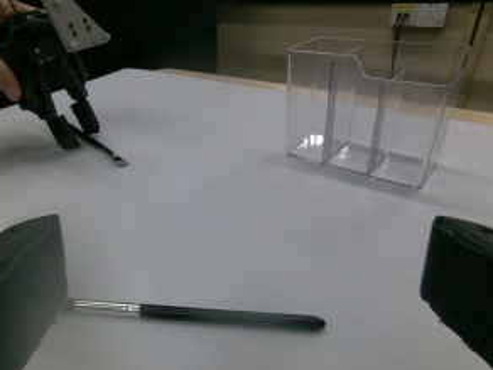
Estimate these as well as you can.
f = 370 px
What horizontal direction, left or right, takes the organizer at [372, 88] to the pen at [267, 320] in this picture?
Answer: Left.
Is the organizer at [372, 88] too wide to fit in a gripper that opens to 0.062 m?
Answer: Yes.
To place the organizer at [372, 88] at the pen at [267, 320], would a person move it down or up in the picture?
Answer: Down.
